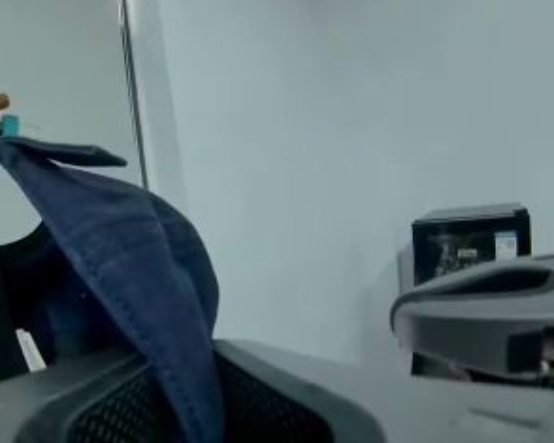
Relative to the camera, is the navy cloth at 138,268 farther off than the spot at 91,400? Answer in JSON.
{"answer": true}
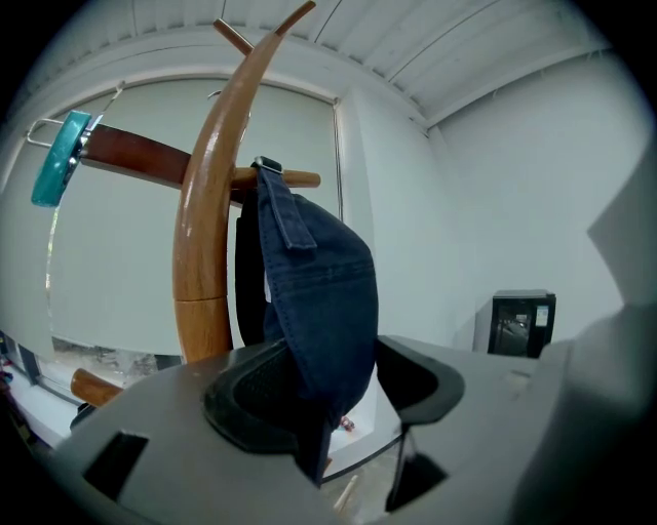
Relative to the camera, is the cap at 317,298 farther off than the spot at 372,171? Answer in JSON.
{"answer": false}
